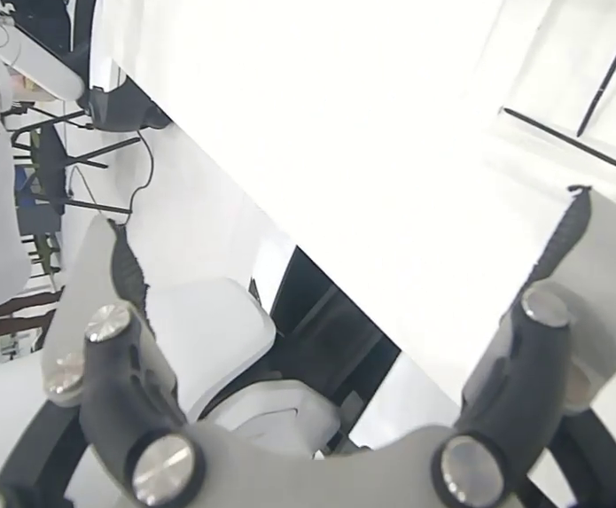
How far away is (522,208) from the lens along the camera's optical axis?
20.7cm

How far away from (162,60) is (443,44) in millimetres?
397

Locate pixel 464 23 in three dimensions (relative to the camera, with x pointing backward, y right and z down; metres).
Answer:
(-0.207, 0.092, -0.133)

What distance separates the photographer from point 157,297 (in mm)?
568

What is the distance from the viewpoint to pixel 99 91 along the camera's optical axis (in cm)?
173.8

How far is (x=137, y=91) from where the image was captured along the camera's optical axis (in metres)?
1.776

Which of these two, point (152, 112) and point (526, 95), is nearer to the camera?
point (526, 95)

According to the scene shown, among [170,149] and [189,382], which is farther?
[170,149]

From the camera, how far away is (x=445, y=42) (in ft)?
0.713

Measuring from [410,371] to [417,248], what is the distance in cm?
45.6

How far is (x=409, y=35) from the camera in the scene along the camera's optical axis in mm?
234

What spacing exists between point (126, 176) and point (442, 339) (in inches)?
111.56

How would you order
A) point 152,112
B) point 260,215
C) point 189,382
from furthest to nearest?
point 152,112, point 260,215, point 189,382

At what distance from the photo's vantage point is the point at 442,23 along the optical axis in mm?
216

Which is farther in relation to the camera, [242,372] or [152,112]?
[152,112]

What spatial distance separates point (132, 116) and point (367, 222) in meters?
1.895

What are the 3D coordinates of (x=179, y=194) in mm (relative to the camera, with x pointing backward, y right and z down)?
(-2134, -657, -339)

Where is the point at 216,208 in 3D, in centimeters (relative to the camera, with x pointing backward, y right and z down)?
(-184.9, -39.6, -22.9)

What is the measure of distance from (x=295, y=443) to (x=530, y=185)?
1.951 ft

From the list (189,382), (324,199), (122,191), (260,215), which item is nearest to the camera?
(324,199)

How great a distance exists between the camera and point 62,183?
2.573 meters

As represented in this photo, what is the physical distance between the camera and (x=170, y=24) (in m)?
0.460
